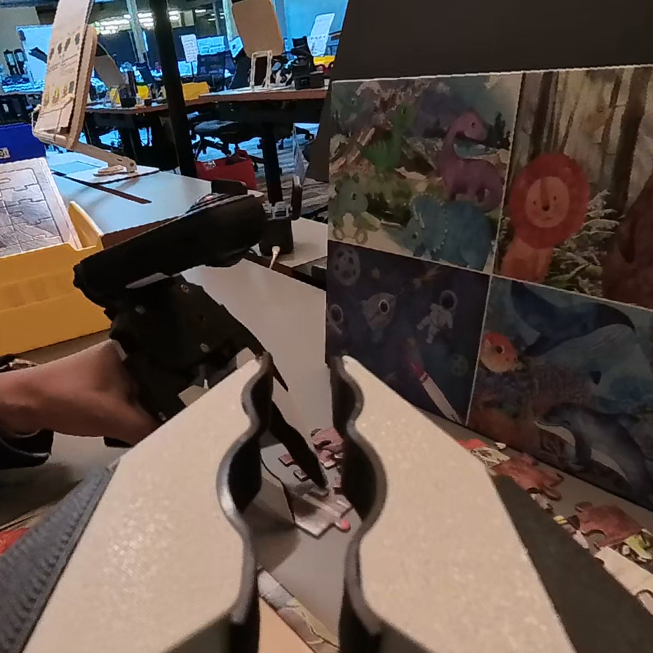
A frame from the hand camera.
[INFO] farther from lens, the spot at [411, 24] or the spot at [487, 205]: The spot at [411, 24]
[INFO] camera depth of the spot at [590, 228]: 12.6 in
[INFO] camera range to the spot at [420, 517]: 3.2 in
